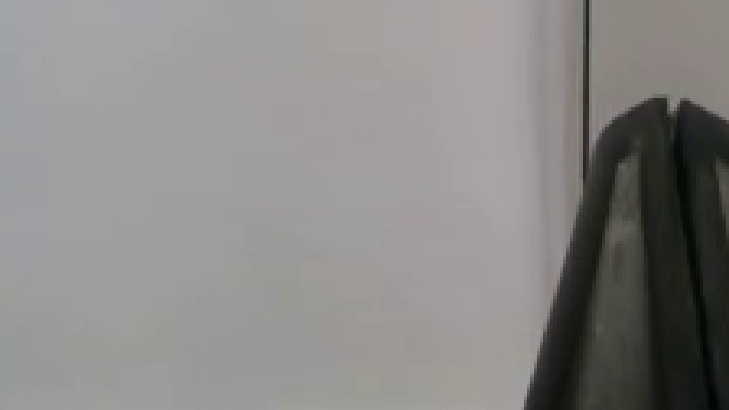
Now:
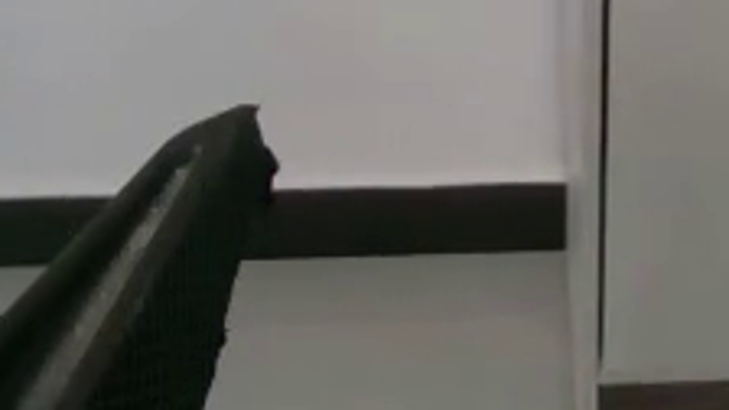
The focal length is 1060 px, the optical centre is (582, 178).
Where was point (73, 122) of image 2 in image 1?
[142, 383]
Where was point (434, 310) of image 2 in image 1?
out of view
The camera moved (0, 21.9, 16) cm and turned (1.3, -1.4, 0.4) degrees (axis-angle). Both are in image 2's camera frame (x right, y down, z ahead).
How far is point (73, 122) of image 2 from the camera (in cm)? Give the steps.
In image 1: (142, 383)
Lens distortion: small
Without the rotation = (142, 383) rotated by (-1.3, 1.4, -0.4) degrees = (172, 409)
Shift in y = 409 − 122 = 287 px
Pixels from centre = 409 − 178 = 231 px
Depth = (focal length × move down − pixels from centre × move ahead) ÷ shift = (1060 × 21.9 − 231 × 16) ÷ 287 = (23214 − 3696) ÷ 287 = 19518 ÷ 287 = 68.0 cm
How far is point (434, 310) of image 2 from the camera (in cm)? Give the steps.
In image 1: out of view, so can't triangulate
Depth ≈ 70.6 cm
